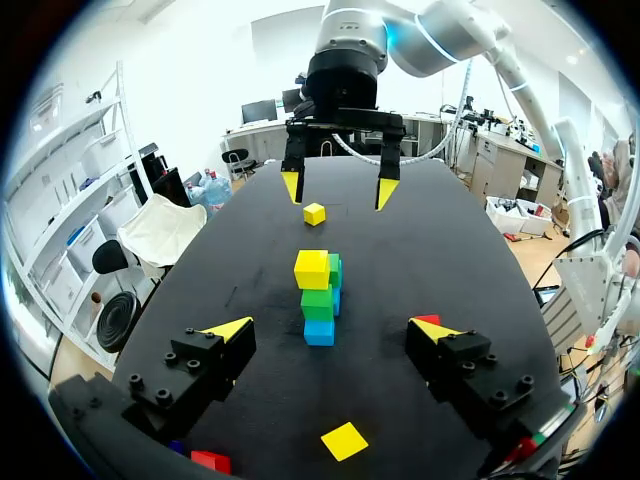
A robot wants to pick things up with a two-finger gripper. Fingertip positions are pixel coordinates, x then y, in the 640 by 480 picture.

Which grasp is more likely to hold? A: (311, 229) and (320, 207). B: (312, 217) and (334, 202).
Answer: A

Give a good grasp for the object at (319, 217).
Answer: [[301, 217], [328, 220]]

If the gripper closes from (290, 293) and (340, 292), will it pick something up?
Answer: Yes

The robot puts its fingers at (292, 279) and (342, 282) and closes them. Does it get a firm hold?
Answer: Yes

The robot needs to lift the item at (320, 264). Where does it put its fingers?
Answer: [[289, 295], [341, 293]]

